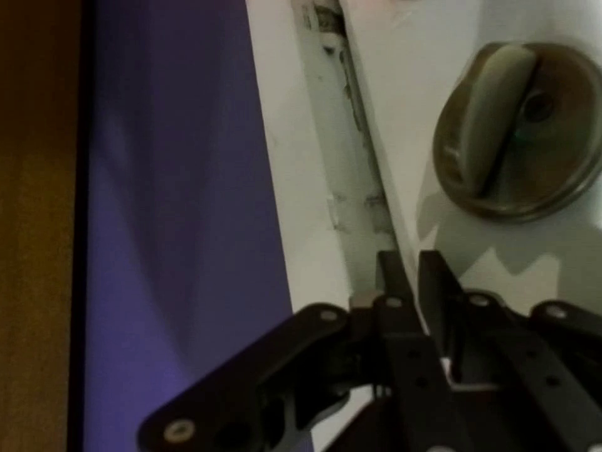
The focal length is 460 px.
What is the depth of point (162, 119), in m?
0.399
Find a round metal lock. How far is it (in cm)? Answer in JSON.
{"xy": [564, 150], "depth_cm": 14.6}
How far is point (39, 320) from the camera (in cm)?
41.9
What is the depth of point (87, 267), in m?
0.471
